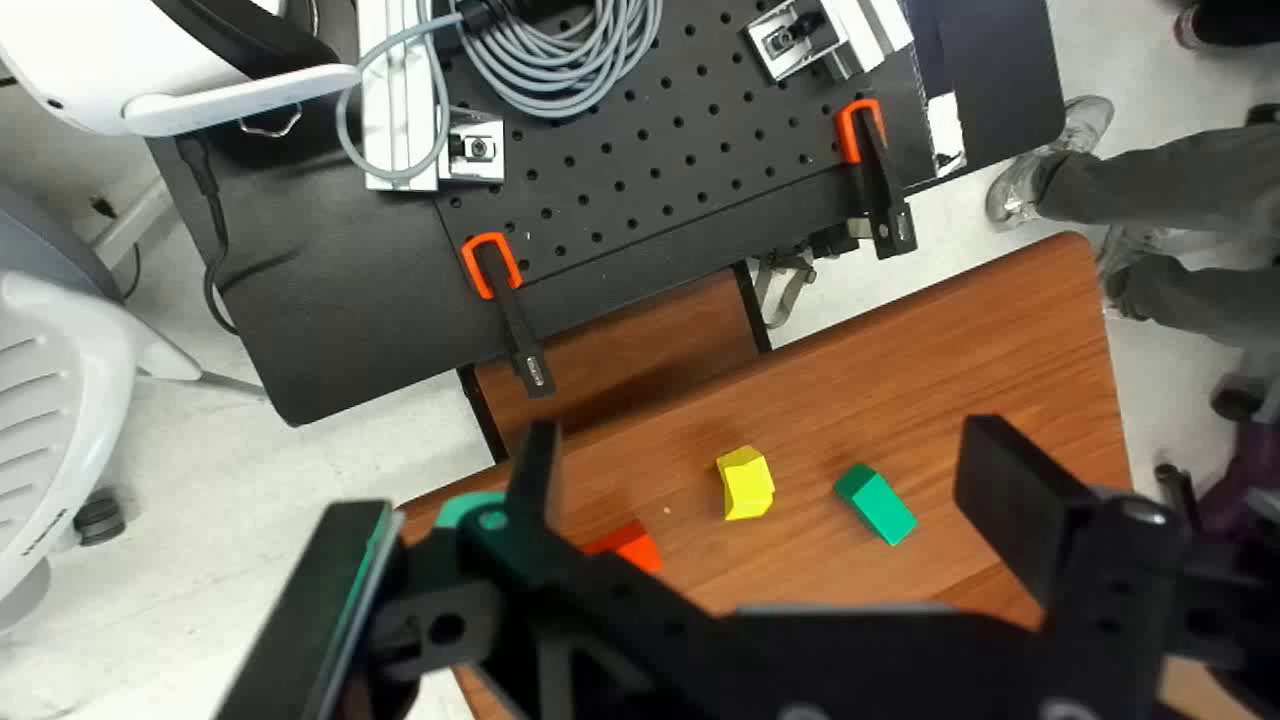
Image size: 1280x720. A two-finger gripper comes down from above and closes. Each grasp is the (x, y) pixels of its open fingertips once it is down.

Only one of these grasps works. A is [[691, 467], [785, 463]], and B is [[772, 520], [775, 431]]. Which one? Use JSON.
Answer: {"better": "A", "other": "slips"}

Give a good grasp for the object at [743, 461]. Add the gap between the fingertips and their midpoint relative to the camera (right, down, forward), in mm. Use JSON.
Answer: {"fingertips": [[701, 488], [777, 472]], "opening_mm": 61, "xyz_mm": [76, 89, 548]}

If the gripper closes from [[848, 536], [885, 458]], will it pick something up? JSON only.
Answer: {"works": true}

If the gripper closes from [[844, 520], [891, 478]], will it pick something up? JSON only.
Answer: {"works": true}

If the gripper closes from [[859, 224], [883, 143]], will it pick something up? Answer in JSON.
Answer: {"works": false, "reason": "slips"}

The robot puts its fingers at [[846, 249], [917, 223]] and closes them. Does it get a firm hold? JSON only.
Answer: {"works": true}

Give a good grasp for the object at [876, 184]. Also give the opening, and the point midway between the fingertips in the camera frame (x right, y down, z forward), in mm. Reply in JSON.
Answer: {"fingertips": [[835, 195], [906, 174]], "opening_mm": 60, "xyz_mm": [170, -130, 536]}

